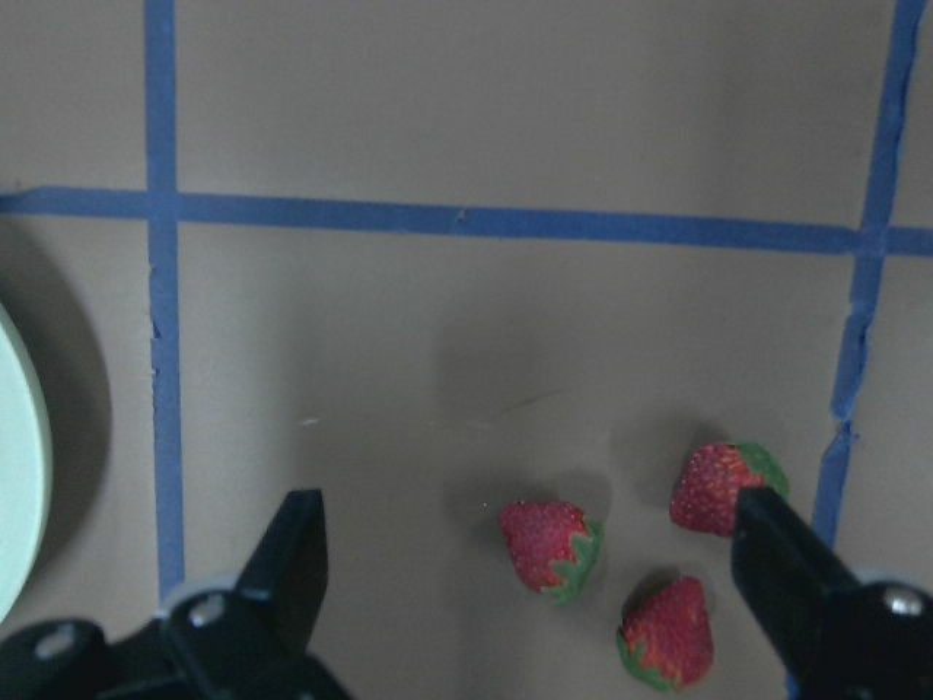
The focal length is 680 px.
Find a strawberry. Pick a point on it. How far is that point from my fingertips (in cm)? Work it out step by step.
Where the fingertips would meet: at (527, 513), depth: about 15.9 cm
Strawberry: at (720, 467), depth: about 22.1 cm
Ahead = object depth - fingertip depth = 22.1 - 15.9 = 6.2 cm
Right of the fingertips: about 6.7 cm
Down from the fingertips: about 0.0 cm
Distance = sqrt(ahead^2 + right^2 + down^2) = sqrt(6.2^2 + 6.7^2 + 0.0^2) = 9.1 cm
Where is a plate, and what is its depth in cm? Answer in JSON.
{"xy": [24, 419], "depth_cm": 22.3}
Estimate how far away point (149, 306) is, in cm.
23.2
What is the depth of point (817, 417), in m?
0.240
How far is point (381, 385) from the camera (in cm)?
23.8
